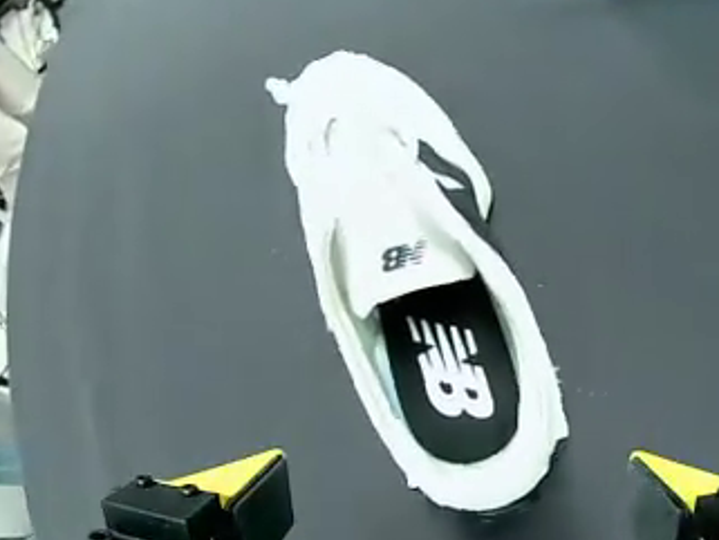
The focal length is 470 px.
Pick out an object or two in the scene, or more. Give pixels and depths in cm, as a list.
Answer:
- black insole (446, 377): 22.0 cm

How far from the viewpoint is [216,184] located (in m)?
0.36

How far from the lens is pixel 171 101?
413 millimetres

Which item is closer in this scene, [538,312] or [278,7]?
[538,312]

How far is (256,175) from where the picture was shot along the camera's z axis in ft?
1.14

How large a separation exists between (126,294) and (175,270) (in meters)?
0.06

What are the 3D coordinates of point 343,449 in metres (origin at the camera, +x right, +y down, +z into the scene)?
(-0.012, 0.105, 0.265)

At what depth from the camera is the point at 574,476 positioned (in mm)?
221

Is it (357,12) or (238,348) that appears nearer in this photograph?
(238,348)

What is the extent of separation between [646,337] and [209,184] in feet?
1.08

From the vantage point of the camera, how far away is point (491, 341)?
22.1 cm

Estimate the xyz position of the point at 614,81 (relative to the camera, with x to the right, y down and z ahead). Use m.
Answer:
(0.180, -0.143, 0.289)

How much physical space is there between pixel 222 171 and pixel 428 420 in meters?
0.25

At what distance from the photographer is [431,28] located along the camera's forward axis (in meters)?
0.35

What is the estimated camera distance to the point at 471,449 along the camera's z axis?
0.20 meters

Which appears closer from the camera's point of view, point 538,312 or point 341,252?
point 341,252

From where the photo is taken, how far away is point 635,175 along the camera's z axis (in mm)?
264

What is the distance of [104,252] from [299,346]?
21.9 centimetres
